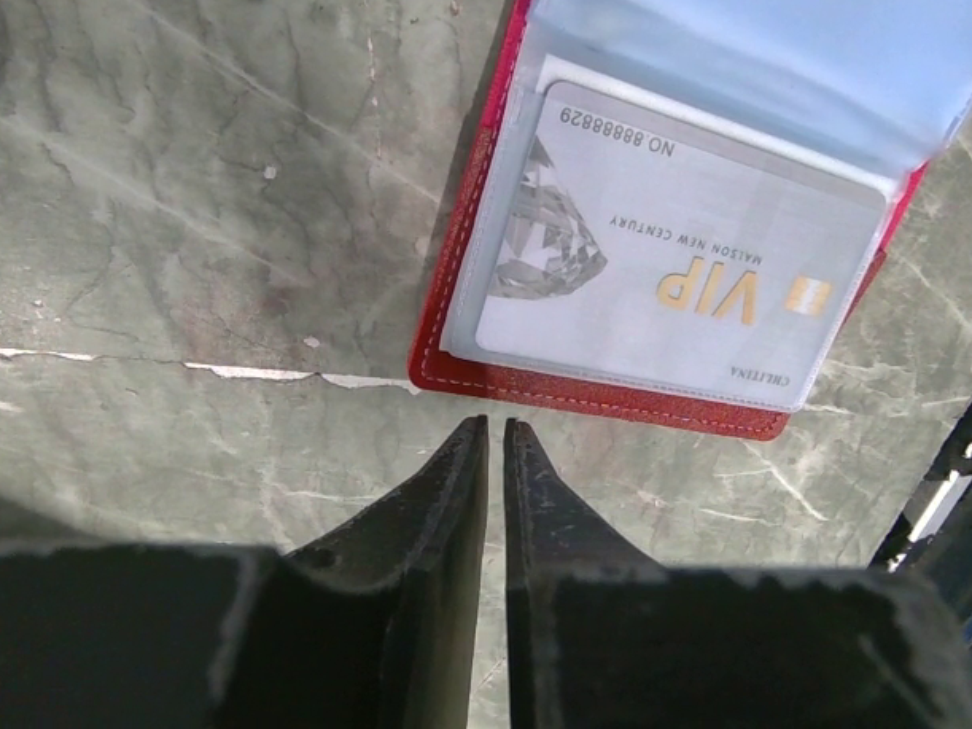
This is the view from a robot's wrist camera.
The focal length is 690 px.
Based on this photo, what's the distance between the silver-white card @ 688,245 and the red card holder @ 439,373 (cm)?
I get 6 centimeters.
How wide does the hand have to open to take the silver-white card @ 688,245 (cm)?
Roughly 6 centimeters.
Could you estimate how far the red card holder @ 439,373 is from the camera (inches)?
Its depth is about 6 inches.
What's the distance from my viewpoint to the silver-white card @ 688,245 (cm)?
Around 15 centimeters.
